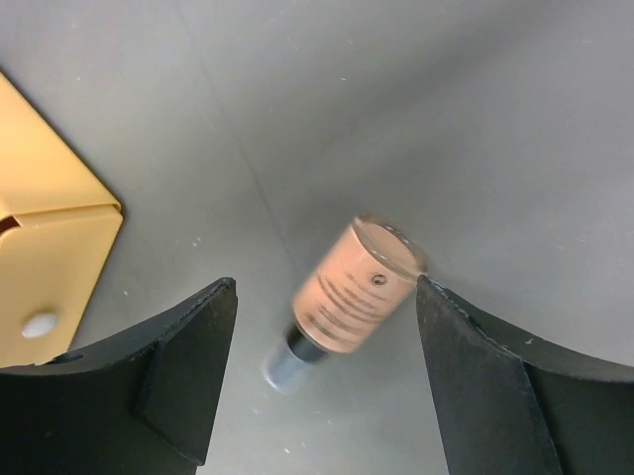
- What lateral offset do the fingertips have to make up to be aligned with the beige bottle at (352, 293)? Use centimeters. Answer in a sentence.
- The left/right displacement of the beige bottle at (352, 293) relative to the tool tip is 1.1 centimeters right.
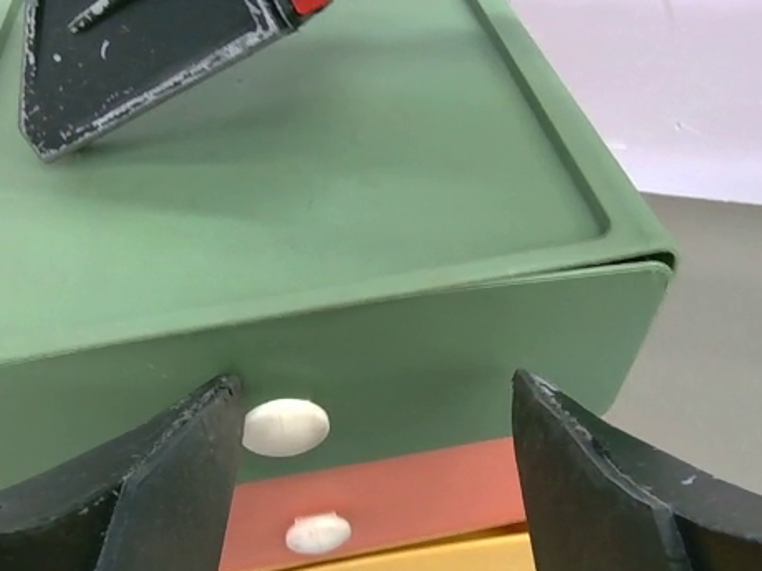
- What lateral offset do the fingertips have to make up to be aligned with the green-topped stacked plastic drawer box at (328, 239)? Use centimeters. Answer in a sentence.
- The left/right displacement of the green-topped stacked plastic drawer box at (328, 239) relative to the tool tip is 1.1 centimeters left.
